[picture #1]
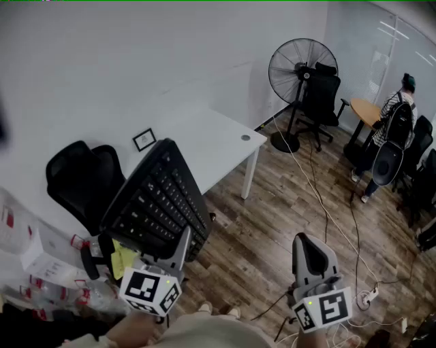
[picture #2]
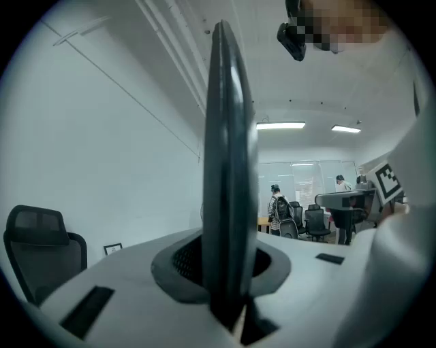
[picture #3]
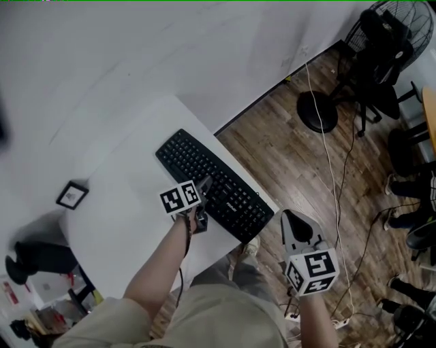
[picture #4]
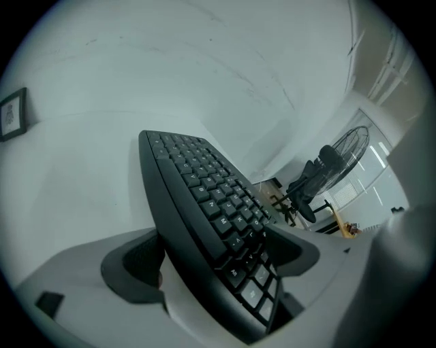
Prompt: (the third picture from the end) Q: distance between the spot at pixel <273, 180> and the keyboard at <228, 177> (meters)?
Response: about 3.26 m

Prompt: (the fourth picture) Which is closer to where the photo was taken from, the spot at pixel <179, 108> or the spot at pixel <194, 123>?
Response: the spot at pixel <179, 108>

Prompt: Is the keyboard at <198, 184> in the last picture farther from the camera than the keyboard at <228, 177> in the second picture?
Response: yes

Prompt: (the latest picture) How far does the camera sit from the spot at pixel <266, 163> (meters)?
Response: about 1.15 m

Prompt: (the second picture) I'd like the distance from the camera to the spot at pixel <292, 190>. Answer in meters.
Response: about 2.66 m

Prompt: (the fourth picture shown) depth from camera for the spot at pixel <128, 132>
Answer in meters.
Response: about 0.16 m

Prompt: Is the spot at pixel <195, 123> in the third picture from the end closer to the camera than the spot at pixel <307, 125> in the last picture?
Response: no

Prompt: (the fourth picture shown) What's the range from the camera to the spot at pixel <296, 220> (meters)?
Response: about 1.80 m

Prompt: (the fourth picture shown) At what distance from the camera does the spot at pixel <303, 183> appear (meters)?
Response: about 1.00 m

